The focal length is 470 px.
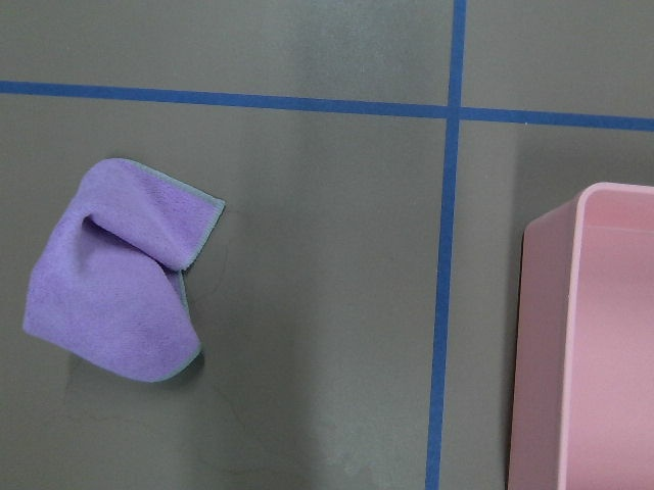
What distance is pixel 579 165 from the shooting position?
0.365 metres

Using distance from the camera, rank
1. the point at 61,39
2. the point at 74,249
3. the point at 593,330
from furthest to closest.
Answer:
the point at 61,39 > the point at 593,330 > the point at 74,249

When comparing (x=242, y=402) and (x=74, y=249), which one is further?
(x=242, y=402)

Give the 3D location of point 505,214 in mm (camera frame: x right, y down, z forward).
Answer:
(136, -22, 364)

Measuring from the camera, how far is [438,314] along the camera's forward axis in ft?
1.185

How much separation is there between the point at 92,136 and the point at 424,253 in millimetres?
280

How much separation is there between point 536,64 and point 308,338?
0.279m

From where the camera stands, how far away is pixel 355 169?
0.370 m

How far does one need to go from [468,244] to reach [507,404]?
124 millimetres

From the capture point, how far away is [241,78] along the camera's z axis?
0.377m

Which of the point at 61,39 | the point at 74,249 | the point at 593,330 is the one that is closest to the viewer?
the point at 74,249

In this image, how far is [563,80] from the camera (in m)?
0.369

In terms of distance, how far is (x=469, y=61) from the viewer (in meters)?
0.372

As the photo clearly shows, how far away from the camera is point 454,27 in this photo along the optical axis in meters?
0.374

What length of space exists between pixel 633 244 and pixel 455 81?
184 millimetres

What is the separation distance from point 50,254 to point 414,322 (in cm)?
25.0

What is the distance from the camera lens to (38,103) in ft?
1.248

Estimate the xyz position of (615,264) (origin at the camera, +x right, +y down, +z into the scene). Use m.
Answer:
(0.217, 0.016, 0.357)

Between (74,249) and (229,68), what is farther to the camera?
(229,68)

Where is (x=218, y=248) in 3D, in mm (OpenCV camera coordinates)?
(-86, 4, 370)

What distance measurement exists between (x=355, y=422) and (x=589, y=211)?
22.3 centimetres

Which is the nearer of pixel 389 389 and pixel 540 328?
pixel 540 328

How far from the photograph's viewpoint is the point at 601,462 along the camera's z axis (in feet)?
1.144
